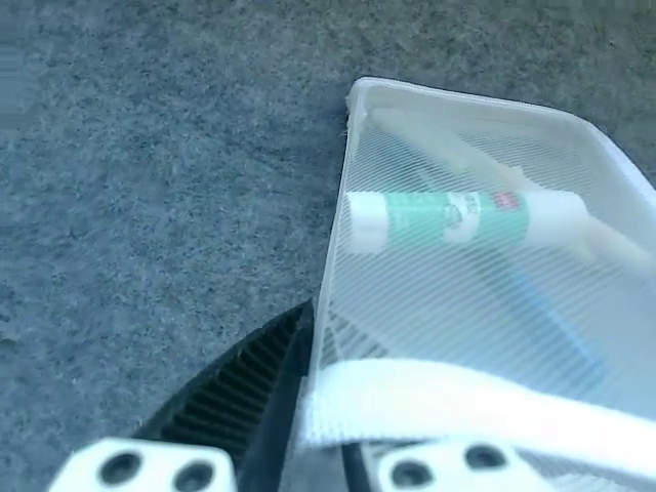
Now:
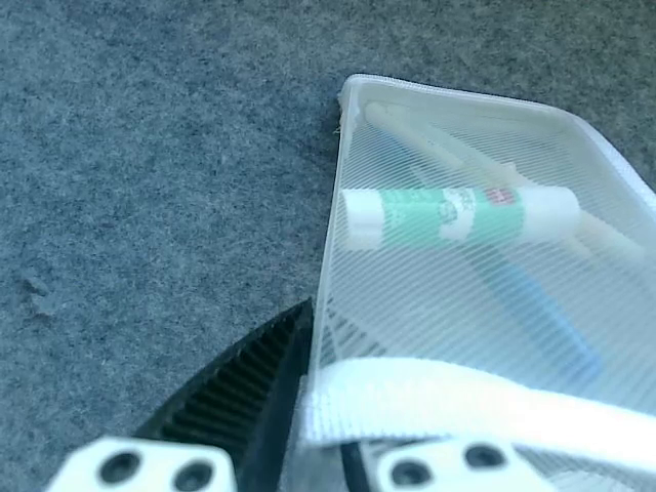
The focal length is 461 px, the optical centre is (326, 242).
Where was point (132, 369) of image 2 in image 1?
[104, 385]
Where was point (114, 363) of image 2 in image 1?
[84, 381]
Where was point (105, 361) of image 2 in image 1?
[75, 380]
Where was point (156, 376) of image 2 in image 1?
[129, 390]
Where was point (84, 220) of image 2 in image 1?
[41, 243]
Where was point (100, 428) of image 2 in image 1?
[77, 447]
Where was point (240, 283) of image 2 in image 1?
[203, 289]
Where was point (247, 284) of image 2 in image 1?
[211, 289]
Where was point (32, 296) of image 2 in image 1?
out of view
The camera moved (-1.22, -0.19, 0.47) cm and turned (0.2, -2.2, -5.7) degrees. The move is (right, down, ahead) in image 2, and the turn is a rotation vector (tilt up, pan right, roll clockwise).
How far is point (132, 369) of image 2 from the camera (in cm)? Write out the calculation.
Same point in image 1: (104, 385)
Lens distortion: small
Without the rotation = (104, 385) rotated by (-0.2, 2.2, 5.7) degrees = (112, 363)
Shift in x = 112 - 132 = -20 px
Pixels from centre = 112 - 326 = -214 px
Depth = (focal length · move right - pixels from centre · move ahead) / shift = (461 · (-1.22) - (-214) · 0.47) / (-20) = (-562.42 - (-100.58)) / (-20) = -461.84 / (-20) = 23.1 cm
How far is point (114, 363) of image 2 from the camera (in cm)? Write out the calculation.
Same point in image 1: (84, 381)
Lens distortion: small
Without the rotation = (84, 381) rotated by (-0.2, 2.2, 5.7) degrees = (94, 357)
Shift in x = 94 - 114 = -20 px
Pixels from centre = 94 - 326 = -232 px
Depth = (focal length · move right - pixels from centre · move ahead) / shift = (461 · (-1.22) - (-232) · 0.47) / (-20) = (-562.42 - (-109.04)) / (-20) = -453.38 / (-20) = 22.7 cm
